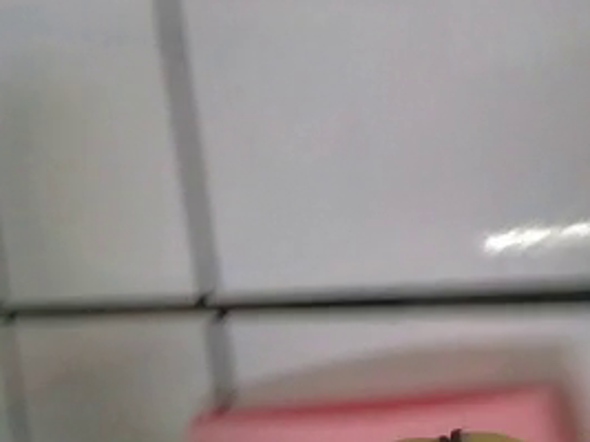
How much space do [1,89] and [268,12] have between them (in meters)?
0.11

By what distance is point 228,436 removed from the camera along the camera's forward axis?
7.18 inches

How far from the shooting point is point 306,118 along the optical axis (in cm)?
15.3

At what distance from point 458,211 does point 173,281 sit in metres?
0.08

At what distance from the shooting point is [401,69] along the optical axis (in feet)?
0.44

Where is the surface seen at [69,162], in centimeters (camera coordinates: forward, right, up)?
(21.9, -5.3, 1.4)

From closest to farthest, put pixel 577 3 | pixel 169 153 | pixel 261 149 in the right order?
pixel 577 3, pixel 261 149, pixel 169 153

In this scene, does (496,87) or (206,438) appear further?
(206,438)

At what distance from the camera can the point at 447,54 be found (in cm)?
12.7

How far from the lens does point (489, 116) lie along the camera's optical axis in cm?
12.3

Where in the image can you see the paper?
(370, 438)

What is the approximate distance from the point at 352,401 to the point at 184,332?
0.164ft

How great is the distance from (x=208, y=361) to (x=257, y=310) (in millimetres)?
21

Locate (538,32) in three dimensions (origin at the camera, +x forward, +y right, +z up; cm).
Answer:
(11.5, 3.3, 2.6)

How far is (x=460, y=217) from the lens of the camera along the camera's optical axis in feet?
0.42

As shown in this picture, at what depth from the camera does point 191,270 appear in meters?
0.19

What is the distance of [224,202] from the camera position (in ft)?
0.57

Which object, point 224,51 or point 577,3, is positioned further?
point 224,51
